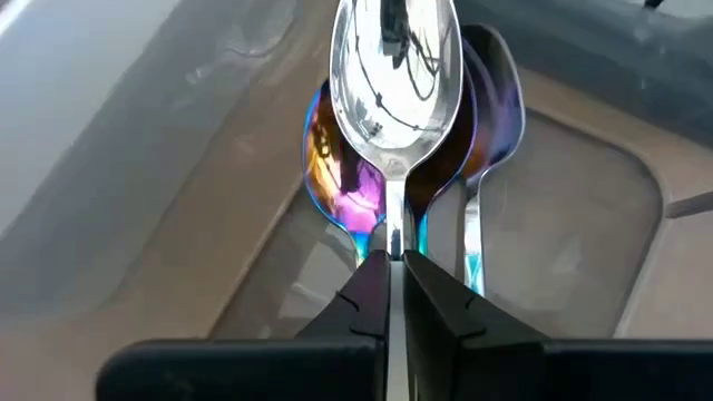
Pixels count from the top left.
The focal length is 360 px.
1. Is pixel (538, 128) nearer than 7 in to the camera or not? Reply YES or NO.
YES.
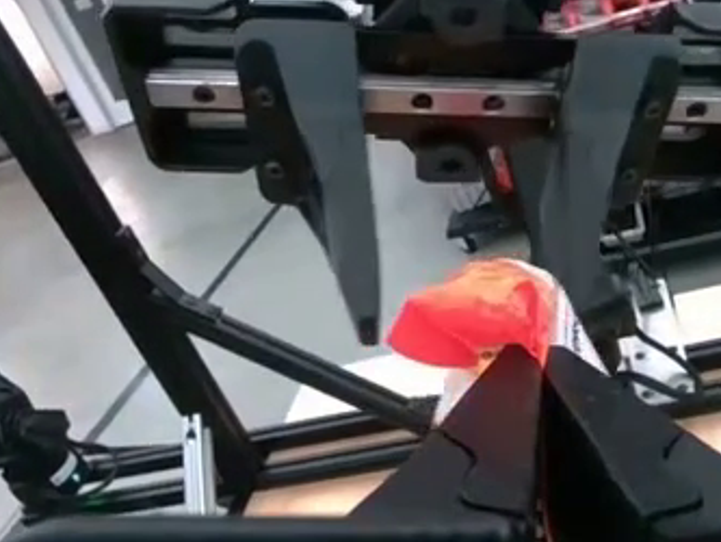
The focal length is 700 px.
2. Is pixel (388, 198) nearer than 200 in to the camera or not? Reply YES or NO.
YES.
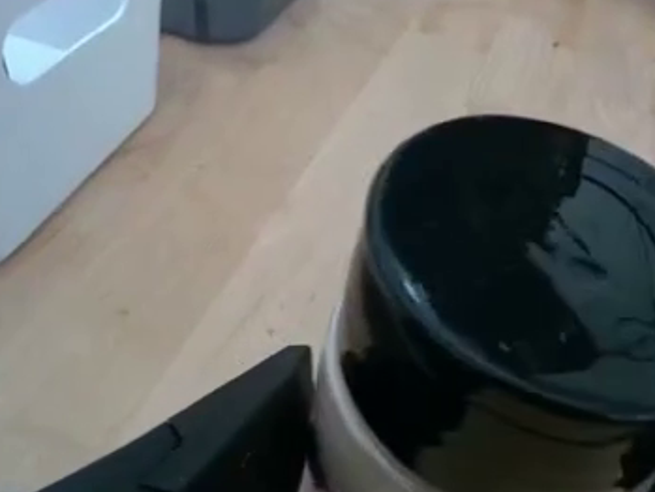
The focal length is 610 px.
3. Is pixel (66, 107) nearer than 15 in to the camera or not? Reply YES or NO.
YES.
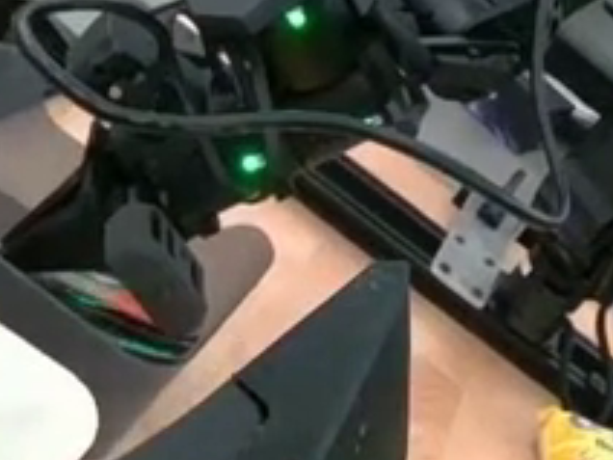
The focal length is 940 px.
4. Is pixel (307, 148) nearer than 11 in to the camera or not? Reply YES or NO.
NO.
